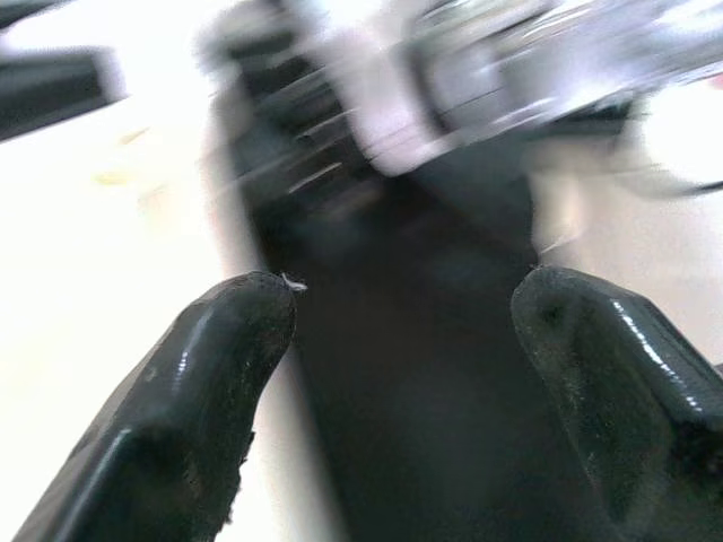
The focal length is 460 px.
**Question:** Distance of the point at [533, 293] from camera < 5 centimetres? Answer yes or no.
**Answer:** No.

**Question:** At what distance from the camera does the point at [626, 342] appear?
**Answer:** 6.5 centimetres.

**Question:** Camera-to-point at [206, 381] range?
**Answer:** 6.3 centimetres.

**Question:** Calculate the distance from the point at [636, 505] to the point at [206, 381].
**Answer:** 6.3 centimetres.

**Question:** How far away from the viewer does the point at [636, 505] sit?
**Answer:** 6.5 centimetres.

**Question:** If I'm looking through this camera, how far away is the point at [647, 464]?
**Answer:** 6.2 centimetres.

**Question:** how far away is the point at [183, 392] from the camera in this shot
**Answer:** 6.0 centimetres.

